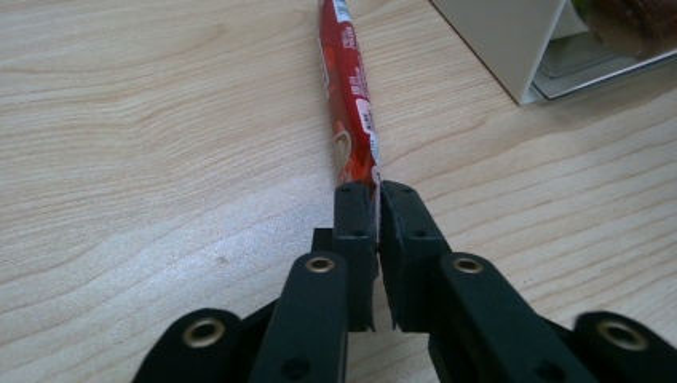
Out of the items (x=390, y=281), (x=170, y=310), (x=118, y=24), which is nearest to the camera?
(x=390, y=281)

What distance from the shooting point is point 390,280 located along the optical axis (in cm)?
8.4

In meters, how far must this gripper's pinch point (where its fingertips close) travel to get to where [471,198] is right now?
0.05

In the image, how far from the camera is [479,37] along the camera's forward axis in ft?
0.54

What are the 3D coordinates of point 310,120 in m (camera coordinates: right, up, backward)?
(-0.012, 0.030, -0.146)

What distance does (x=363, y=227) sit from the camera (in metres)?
0.08

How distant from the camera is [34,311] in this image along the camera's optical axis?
0.10 m

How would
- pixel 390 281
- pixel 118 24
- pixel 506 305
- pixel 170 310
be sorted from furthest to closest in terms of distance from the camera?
pixel 118 24, pixel 170 310, pixel 390 281, pixel 506 305

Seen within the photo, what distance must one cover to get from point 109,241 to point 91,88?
0.07 meters

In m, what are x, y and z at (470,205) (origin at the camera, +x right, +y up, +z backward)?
(0.050, -0.005, -0.133)

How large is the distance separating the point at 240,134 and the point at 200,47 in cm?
5.5

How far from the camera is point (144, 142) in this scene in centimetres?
13.5

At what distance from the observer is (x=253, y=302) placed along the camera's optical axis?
11.0 centimetres

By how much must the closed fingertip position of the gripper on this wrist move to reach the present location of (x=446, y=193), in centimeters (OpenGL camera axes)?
(3.2, 0.7, -2.1)

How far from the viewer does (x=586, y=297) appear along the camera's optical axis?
118 millimetres

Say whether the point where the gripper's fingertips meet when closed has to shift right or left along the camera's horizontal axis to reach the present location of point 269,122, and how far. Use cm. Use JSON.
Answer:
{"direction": "left", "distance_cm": 3.9}

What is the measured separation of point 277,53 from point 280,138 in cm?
4.9

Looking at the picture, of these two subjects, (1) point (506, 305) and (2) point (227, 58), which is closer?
(1) point (506, 305)

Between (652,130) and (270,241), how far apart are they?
17.6cm

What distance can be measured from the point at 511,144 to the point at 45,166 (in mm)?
184

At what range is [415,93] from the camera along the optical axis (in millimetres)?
158

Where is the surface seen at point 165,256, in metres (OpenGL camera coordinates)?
(-0.058, -0.021, -0.115)

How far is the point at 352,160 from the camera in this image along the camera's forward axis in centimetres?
10.8

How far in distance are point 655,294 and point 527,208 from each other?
49 mm

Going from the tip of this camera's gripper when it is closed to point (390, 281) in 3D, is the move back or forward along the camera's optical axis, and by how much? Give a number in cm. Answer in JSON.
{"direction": "back", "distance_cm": 3.0}

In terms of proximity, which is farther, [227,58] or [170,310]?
[227,58]

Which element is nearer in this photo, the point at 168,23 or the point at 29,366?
the point at 29,366
